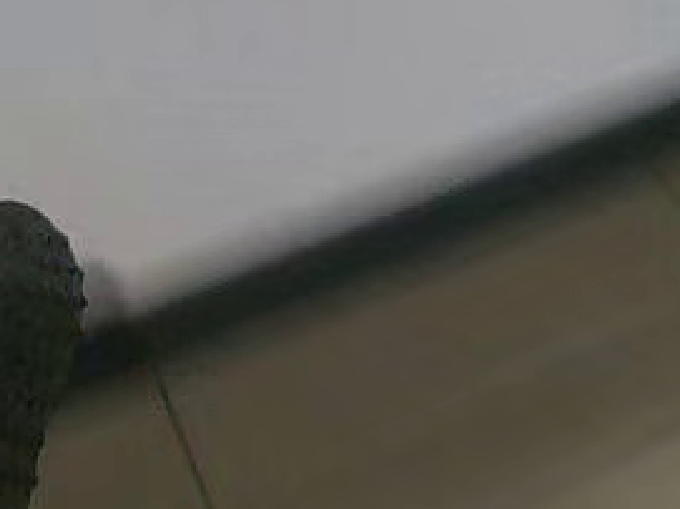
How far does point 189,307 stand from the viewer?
116 mm

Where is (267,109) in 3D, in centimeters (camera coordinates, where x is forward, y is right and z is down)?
(13.2, -1.0, -1.9)

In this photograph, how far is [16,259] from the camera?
0.289 ft

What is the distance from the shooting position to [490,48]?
13.7cm

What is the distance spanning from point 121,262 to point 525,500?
2.544 feet

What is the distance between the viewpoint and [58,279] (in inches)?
4.02

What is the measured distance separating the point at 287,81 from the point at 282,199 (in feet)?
0.068

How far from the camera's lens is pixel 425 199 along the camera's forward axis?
123mm

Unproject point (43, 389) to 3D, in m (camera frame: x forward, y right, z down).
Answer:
(0.091, -0.026, 0.012)

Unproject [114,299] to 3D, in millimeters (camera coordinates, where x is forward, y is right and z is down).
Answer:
(113, -25, 5)

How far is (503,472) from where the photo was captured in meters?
0.859

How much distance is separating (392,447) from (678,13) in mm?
764

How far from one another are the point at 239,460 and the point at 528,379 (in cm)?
25.8

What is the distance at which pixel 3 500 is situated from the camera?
8.1cm

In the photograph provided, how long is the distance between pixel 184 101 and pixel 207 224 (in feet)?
0.072

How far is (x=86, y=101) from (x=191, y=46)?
0.055ft

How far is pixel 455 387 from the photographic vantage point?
0.905m

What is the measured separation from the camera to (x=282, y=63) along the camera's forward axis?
0.138m
